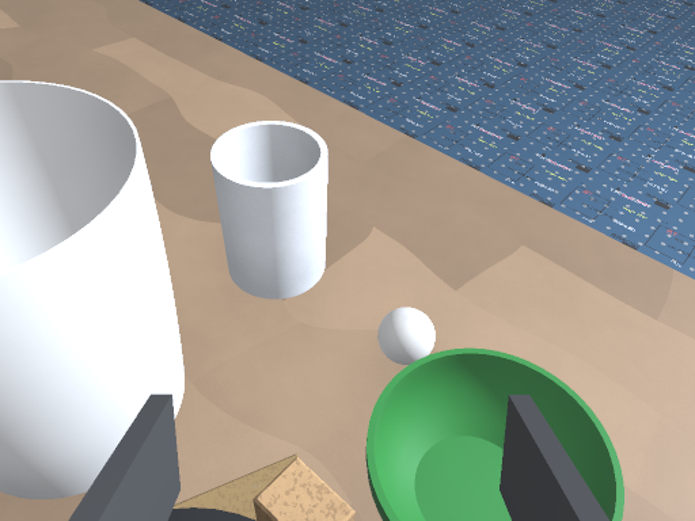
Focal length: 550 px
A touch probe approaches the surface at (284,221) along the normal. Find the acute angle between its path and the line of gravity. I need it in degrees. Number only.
90
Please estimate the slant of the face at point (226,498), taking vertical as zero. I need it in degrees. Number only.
90
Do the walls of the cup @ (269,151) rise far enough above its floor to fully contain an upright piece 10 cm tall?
No
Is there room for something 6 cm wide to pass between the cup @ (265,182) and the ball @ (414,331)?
No
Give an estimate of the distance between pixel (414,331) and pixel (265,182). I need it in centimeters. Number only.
11
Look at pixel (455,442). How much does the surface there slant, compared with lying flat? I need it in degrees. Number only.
2
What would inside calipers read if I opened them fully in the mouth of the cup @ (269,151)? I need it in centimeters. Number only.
4
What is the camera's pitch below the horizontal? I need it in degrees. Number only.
45
